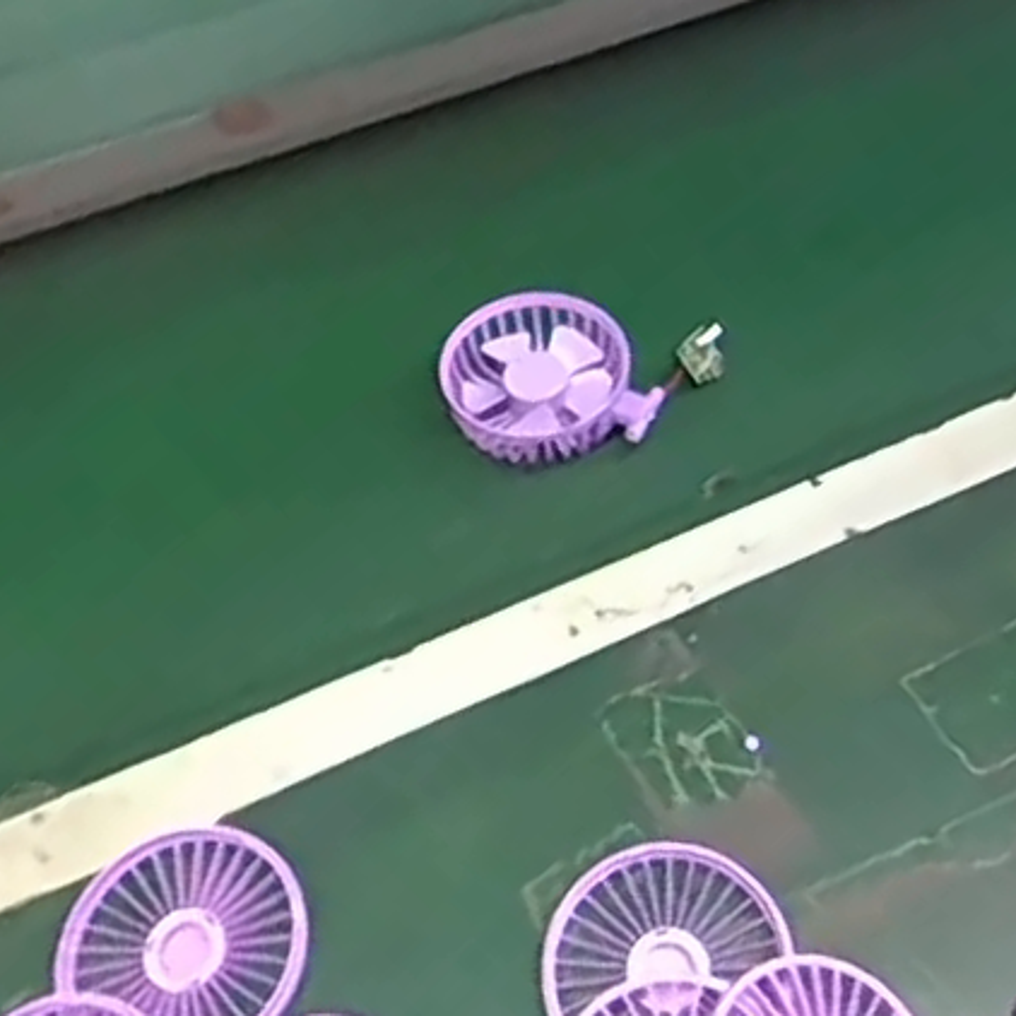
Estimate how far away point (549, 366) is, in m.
0.667
